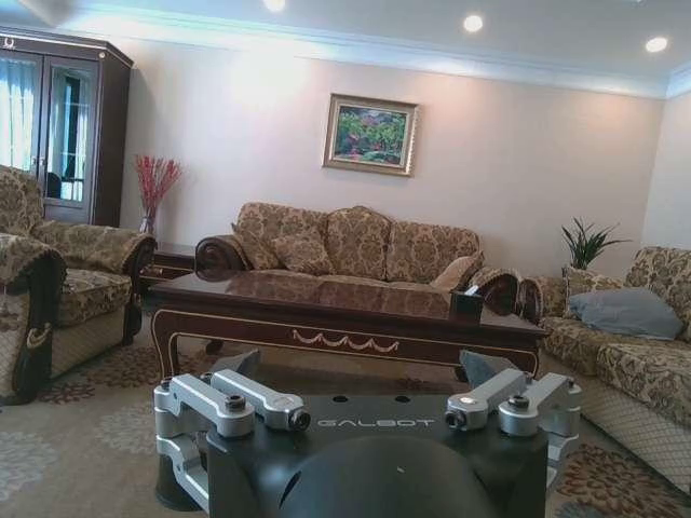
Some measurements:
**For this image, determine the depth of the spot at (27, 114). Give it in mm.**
3394 millimeters.

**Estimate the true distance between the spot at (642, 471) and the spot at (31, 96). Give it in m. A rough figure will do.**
4.62 meters.

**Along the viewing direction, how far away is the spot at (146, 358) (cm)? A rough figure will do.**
232 centimeters.

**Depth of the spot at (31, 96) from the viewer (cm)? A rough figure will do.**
337 centimeters.

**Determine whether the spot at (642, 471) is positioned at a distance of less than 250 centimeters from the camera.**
Yep.

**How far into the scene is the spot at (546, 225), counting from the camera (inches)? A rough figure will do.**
152 inches.

